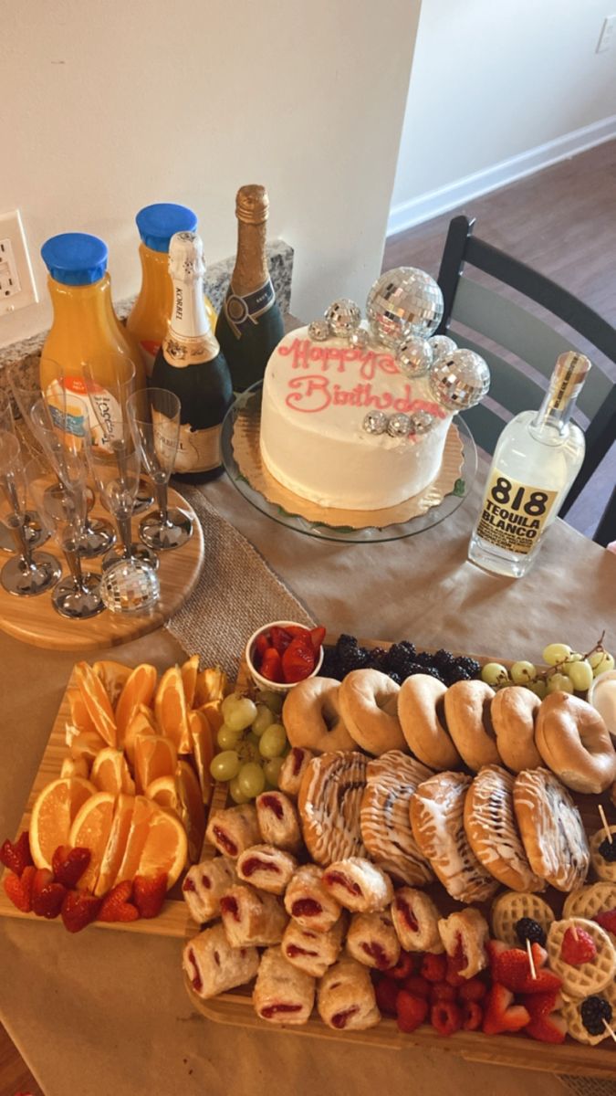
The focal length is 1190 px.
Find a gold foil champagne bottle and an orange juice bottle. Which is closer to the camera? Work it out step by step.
Gold foil champagne bottle: at (249, 295), depth ≈ 142.5 cm
Orange juice bottle: at (85, 331), depth ≈ 128.8 cm
Comparison: 128.8 < 142.5
Closer to the camera: orange juice bottle
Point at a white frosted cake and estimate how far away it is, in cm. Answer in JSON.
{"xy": [336, 422], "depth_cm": 125.5}
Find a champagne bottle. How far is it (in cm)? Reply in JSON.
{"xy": [193, 363], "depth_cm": 132.6}
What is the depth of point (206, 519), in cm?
139.8
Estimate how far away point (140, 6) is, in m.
1.260
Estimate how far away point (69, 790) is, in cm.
110.5
